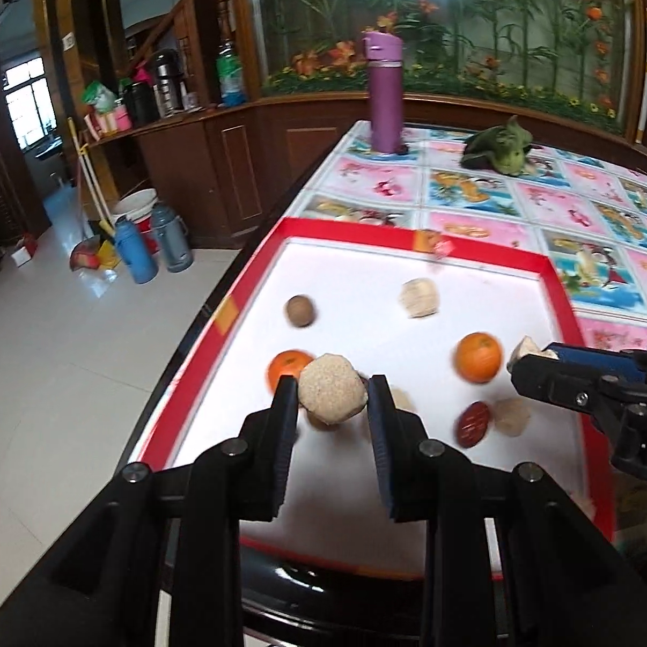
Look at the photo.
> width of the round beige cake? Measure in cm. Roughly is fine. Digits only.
2
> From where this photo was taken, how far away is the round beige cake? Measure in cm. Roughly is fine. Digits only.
11
